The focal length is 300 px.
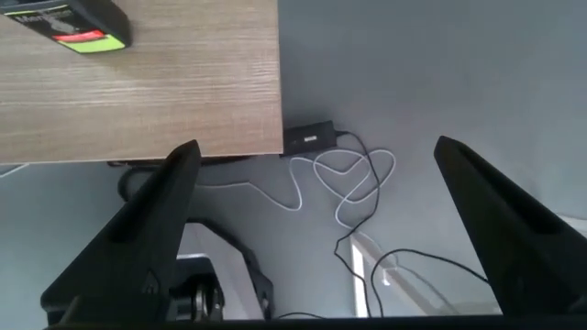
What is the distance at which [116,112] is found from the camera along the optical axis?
32.9cm

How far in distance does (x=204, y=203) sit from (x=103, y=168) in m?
0.371

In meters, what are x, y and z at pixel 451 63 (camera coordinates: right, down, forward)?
(0.596, -0.375, 1.116)

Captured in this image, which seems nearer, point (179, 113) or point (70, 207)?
point (179, 113)

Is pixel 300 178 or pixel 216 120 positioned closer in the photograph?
pixel 216 120

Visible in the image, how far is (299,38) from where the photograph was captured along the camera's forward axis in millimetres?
1088

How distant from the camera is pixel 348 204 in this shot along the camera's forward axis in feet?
3.567

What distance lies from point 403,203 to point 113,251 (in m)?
1.128

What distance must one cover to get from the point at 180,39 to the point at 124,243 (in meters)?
0.313

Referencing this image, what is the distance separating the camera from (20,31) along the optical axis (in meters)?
0.328

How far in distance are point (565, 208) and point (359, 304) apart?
86.8 cm

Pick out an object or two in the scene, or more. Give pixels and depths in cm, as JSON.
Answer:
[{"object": "black bottle", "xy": [68, 22], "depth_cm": 25.6}, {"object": "power adapter", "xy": [308, 137], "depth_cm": 103.5}]

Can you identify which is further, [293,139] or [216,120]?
[293,139]

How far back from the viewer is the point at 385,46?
1104mm

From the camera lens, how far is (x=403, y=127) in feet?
3.598

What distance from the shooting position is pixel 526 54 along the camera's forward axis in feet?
3.710

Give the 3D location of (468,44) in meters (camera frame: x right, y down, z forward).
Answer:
(0.661, -0.449, 1.121)

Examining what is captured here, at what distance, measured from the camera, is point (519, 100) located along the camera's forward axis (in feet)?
3.690
